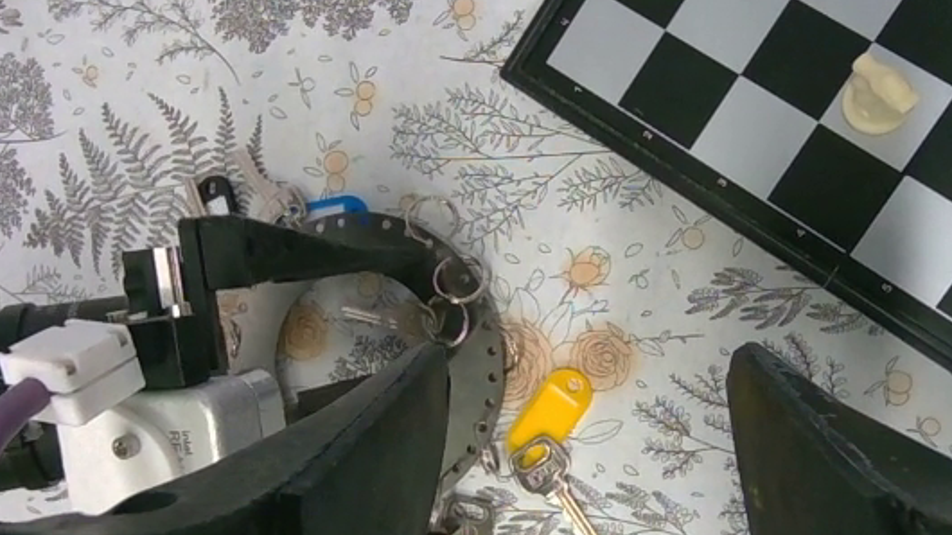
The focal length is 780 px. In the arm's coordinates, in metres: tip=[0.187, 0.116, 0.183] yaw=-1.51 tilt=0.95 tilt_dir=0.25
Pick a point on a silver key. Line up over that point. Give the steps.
Silver key: at (469, 512)
Going straight down, the gripper lands at: (702, 328)
Error right in the image ≈ -0.103 m
Error up in the image ≈ -0.083 m
Image right, in the arm's axes = (cos(yaw), sin(yaw)) = (cos(-1.51), sin(-1.51)) = (0.061, -0.998)
Image up, in the arm's axes = (-sin(yaw), cos(yaw)) = (0.998, 0.061)
Move = error right × image right + error up × image up = -0.103 × (0.061, -0.998) + (-0.083) × (0.998, 0.061) = (-0.089, 0.098) m
Goal = tip + move = (0.187, 0.116) + (-0.089, 0.098) = (0.098, 0.214) m
Distance to move = √((-0.089)² + 0.098²) = 0.132 m
Lined up already (within 0.02 m)? 0.132 ≥ 0.02, so no
